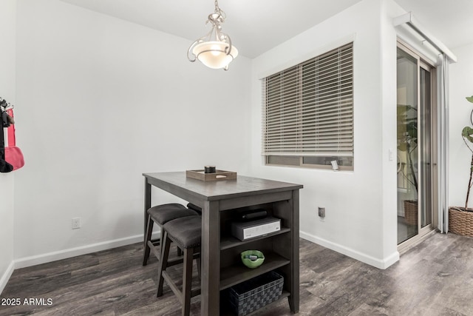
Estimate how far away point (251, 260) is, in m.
1.55
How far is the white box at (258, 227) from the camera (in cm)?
146.5
